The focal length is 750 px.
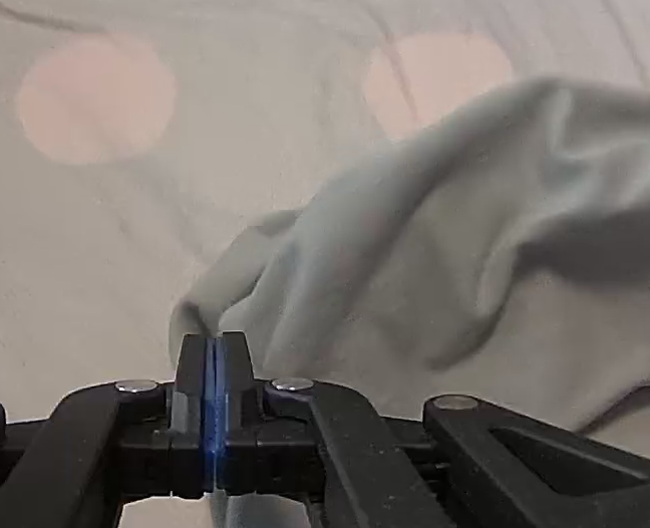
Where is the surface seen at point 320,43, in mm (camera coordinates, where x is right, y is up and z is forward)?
(-1, 94, 311)

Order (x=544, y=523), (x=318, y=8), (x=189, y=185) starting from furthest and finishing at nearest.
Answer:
(x=318, y=8) > (x=189, y=185) > (x=544, y=523)

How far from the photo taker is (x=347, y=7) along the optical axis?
32.3 centimetres

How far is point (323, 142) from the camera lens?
28.4cm

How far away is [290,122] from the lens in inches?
11.38

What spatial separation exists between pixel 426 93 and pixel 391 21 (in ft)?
0.15

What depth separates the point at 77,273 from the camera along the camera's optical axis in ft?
0.84

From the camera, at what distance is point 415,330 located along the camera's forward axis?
0.631ft

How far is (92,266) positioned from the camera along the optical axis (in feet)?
0.84

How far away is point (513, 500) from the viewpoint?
0.253 ft

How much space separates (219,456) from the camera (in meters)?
0.10

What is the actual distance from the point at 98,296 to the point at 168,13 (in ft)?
0.47

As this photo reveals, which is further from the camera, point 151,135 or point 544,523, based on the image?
point 151,135

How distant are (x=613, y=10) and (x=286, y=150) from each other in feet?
0.58

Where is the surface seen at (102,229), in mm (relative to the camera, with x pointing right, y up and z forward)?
(-81, 12, 264)

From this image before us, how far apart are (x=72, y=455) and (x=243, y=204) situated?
0.19 meters

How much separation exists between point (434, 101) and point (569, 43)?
75 millimetres

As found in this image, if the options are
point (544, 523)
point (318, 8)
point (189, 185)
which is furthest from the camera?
point (318, 8)

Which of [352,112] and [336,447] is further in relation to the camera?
[352,112]

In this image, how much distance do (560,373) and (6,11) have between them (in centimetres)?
29.4

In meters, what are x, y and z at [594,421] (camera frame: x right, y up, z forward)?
(0.082, -0.049, 0.214)

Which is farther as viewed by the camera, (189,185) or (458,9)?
(458,9)

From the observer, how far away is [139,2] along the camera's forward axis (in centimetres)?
32.4
